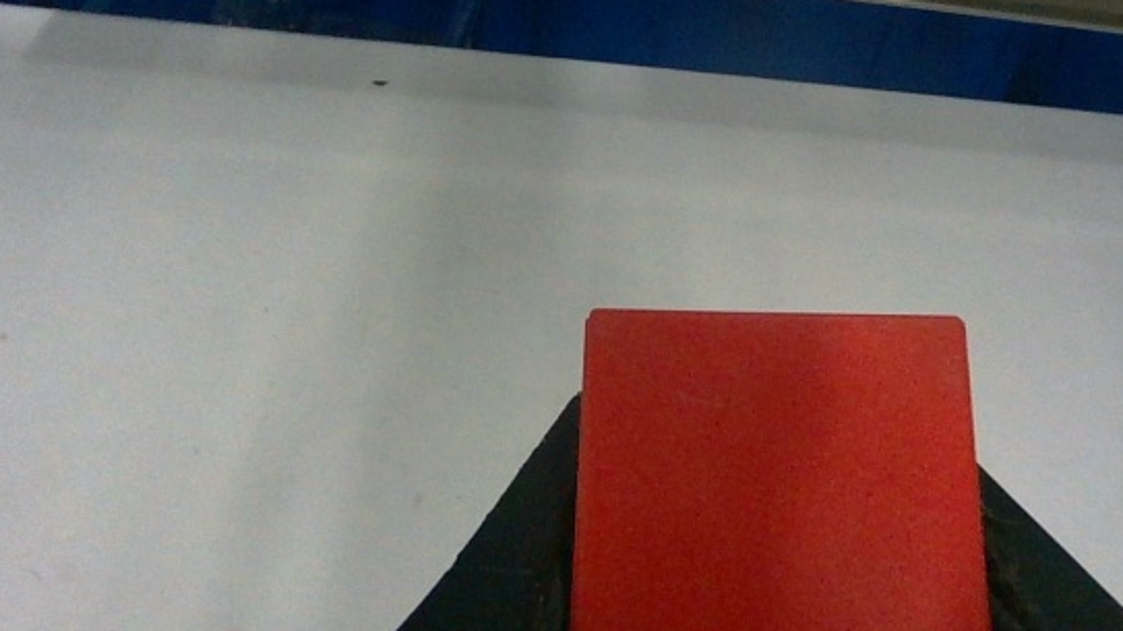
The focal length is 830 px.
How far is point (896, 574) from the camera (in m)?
0.073
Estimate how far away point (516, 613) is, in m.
0.066
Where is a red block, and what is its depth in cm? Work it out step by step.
Position in the image: (776, 524)
Opposite edges: (575, 515), (981, 515)
Apparent size = 981 - 575 = 406 px
Physical size ≈ 3.7 cm
Distance from the camera = focal length · physical size / apparent size = 830 · 3.7 / 406 = 7.6 cm
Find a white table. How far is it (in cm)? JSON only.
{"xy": [307, 263], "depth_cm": 32.2}
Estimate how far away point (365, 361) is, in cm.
30.0
